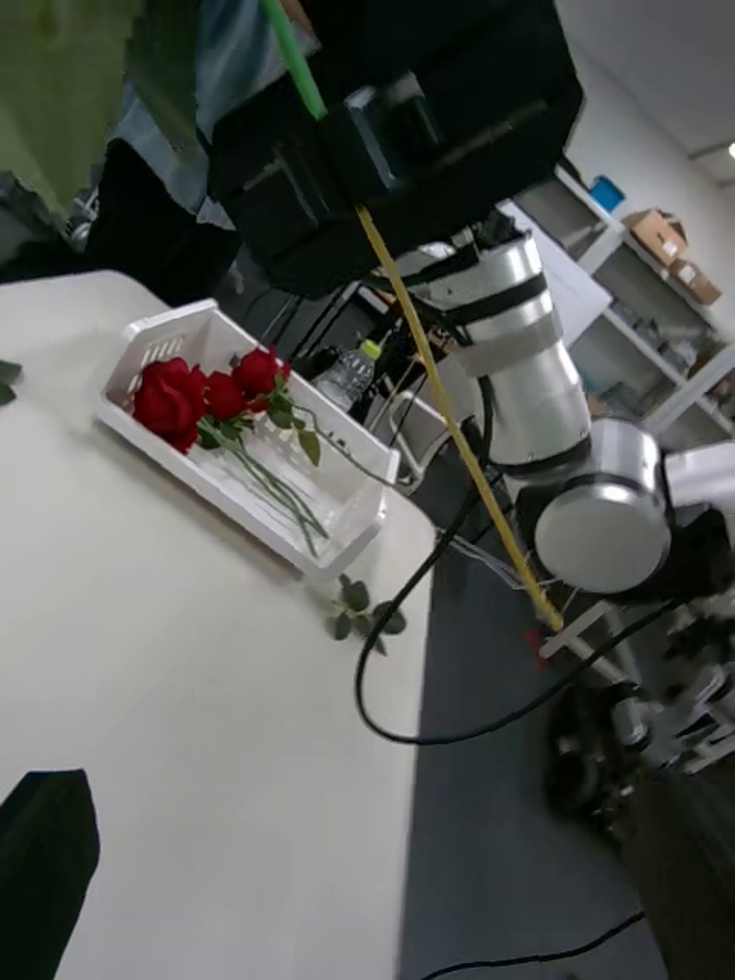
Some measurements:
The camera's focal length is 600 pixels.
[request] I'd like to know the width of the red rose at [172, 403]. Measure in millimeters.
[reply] 77mm
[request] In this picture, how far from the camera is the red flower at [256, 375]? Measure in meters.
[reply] 0.824m
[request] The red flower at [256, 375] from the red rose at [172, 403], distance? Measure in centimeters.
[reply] 16.2cm
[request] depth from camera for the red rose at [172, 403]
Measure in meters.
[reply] 0.691m
